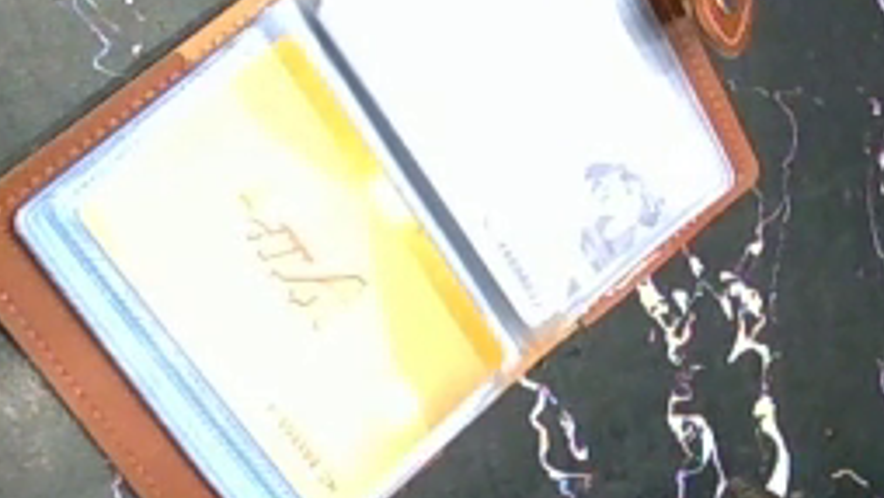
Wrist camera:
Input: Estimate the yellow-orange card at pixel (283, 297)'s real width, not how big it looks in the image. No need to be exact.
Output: 0.05 m
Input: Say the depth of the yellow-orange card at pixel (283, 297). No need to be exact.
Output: 0.27 m
